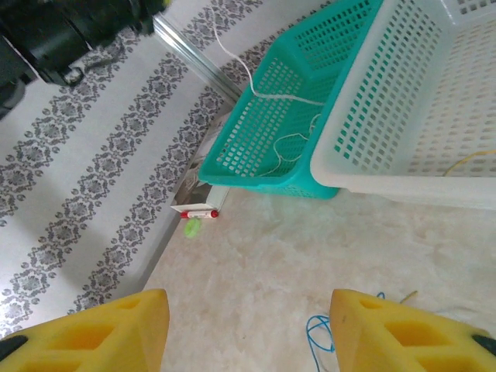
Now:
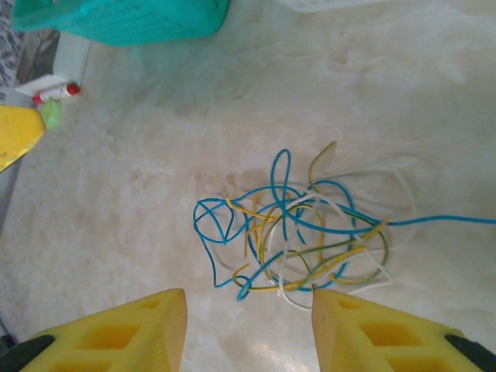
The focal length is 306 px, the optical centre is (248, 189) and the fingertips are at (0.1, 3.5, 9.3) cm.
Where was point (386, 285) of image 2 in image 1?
out of view
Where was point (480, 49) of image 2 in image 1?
out of view
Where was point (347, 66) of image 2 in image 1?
[425, 240]
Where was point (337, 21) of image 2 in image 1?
[418, 210]
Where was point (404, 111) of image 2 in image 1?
[467, 279]
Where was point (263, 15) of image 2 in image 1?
[366, 196]
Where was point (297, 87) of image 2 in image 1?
[389, 248]
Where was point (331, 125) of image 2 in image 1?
[414, 278]
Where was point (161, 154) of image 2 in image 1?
[281, 275]
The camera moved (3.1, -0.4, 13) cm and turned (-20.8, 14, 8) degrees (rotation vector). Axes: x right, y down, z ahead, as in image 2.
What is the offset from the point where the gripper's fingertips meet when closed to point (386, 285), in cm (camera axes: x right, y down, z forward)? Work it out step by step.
Match in image 1: out of view, so can't triangulate
Estimated depth ≈ 16.2 cm
Right of the camera ≈ 7.4 cm
Down from the camera ≈ 5.2 cm
Offset = (right, down, depth) − fingertips = (7.4, 5.2, 16.2) − (0.1, 3.5, 9.3) = (7.3, 1.7, 6.9) cm
Between the fingers? no
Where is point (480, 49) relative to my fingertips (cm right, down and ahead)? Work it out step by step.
Match in image 1: out of view, so can't triangulate
Estimated depth ≈ 15.6 cm
Right of the camera ≈ 12.0 cm
Down from the camera ≈ -7.2 cm
Offset = (right, down, depth) − fingertips = (12.0, -7.2, 15.6) − (0.1, 3.5, 9.3) = (11.9, -10.7, 6.3) cm
Between the fingers? no
